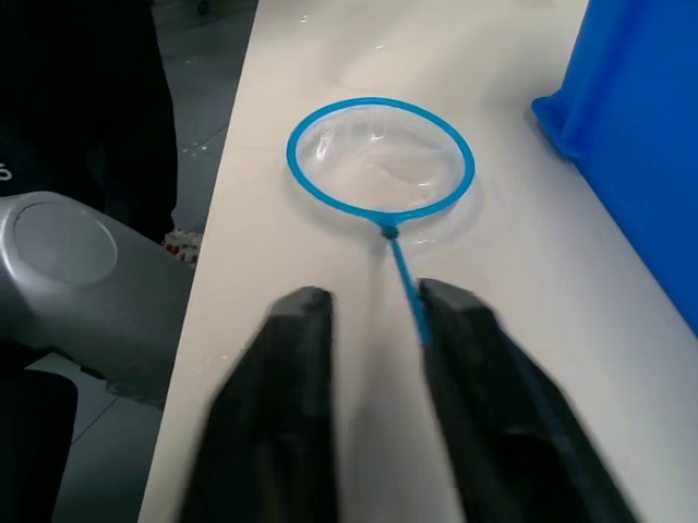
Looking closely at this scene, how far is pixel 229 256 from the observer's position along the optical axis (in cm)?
15.5

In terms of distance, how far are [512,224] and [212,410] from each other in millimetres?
133

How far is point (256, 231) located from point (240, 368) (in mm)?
98

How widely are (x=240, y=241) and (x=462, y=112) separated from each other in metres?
0.13

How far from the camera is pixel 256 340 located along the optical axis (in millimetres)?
76

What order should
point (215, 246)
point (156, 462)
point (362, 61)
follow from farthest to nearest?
1. point (362, 61)
2. point (215, 246)
3. point (156, 462)

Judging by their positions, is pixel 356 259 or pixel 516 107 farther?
pixel 516 107

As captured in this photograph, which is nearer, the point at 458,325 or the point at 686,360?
the point at 458,325

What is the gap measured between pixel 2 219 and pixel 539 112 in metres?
0.28

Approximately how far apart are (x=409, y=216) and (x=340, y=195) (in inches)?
1.32

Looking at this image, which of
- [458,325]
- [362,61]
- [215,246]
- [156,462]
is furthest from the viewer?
[362,61]

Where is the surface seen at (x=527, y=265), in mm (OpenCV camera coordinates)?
(63, 3, 150)

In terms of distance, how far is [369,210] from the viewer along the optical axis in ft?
0.51

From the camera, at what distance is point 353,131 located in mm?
196

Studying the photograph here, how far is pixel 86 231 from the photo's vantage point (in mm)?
271

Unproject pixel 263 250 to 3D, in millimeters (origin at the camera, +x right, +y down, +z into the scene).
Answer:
(-31, -3, 156)

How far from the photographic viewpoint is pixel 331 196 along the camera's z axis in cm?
15.9

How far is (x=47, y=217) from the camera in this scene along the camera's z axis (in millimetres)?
252

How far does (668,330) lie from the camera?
0.432ft

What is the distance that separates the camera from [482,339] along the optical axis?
7.0 centimetres

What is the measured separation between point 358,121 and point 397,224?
0.07 m

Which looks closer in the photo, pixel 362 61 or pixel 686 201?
pixel 686 201

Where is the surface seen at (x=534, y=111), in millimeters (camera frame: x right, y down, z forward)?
(88, -70, 201)
